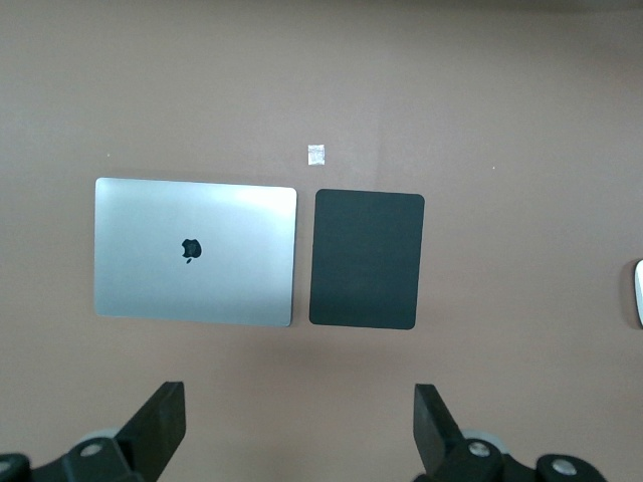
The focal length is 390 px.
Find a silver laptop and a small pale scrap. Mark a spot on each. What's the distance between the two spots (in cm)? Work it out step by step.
Silver laptop: pixel (197, 251), depth ≈ 58.7 cm
Small pale scrap: pixel (315, 151), depth ≈ 57.9 cm
Offset across the image ≈ 23.3 cm
Depth offset = 58.7 - 57.9 = 0.8 cm
Distance = √(offset across the image² + depth offset²) = √(23.3² + 0.8²) = 23.3 cm
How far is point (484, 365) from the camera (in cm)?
60.2
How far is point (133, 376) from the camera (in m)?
0.612
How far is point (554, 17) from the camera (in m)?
0.558
